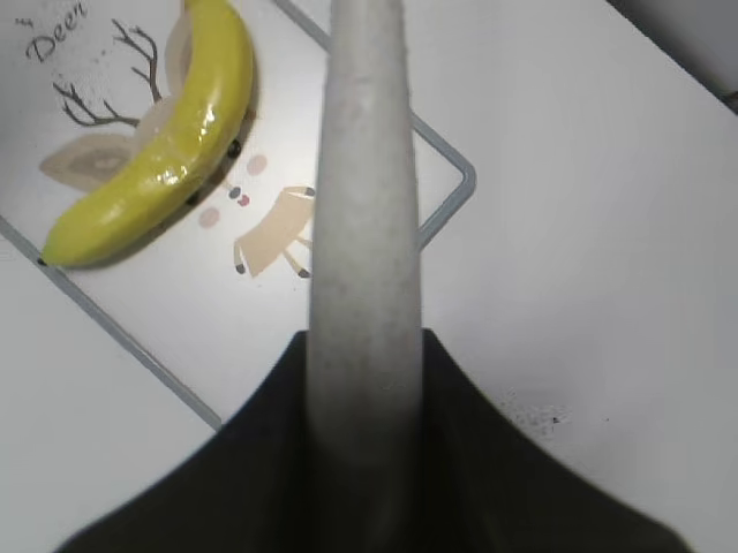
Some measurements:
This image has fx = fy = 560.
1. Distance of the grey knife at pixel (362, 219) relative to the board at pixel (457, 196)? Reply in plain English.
Roughly 266 mm in a straight line.
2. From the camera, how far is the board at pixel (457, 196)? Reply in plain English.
It's about 347 mm away.
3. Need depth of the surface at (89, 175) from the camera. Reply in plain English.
Roughly 358 mm.
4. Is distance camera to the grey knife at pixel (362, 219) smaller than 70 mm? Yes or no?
No.
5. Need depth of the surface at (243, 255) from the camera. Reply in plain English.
It's roughly 352 mm from the lens.
